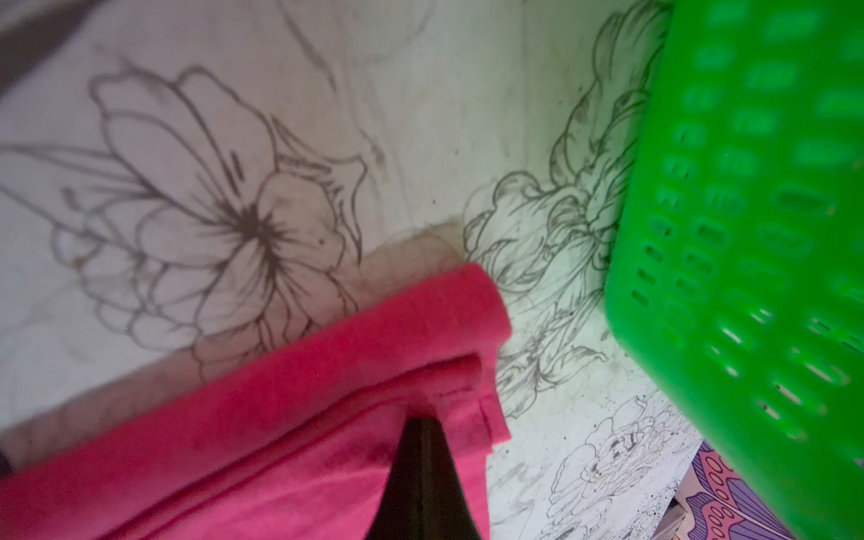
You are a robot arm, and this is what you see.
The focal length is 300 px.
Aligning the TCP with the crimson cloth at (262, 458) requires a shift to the left.
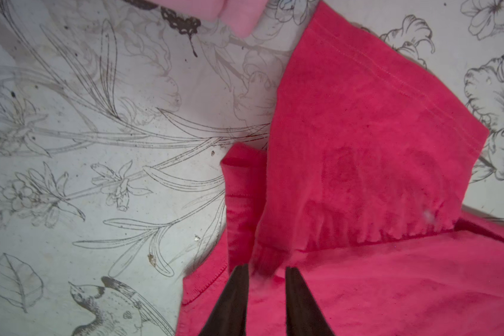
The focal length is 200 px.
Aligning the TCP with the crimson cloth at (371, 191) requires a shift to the right.
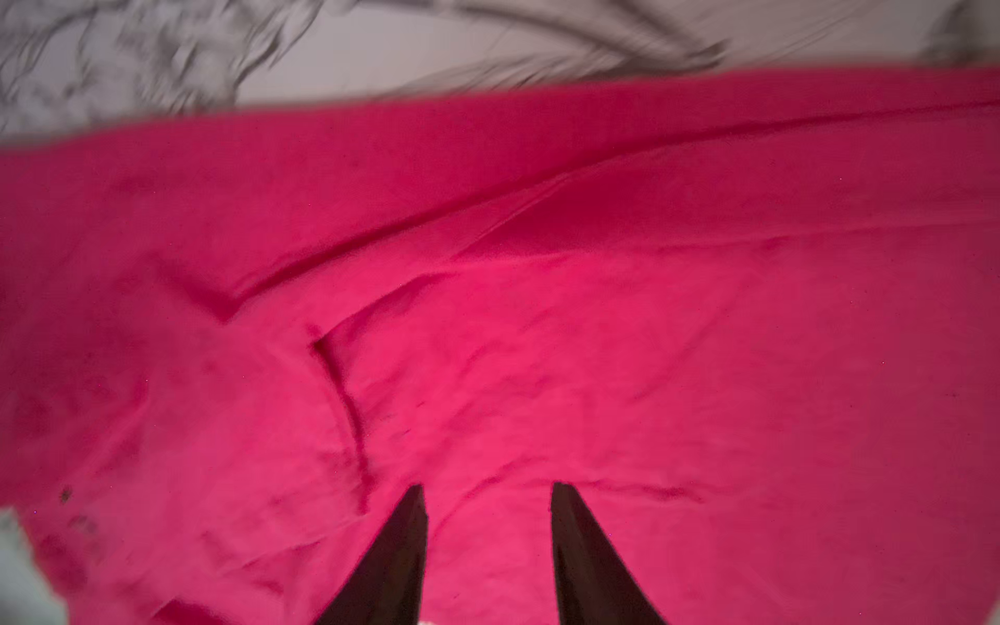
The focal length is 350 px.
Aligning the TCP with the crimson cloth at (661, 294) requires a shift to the right.
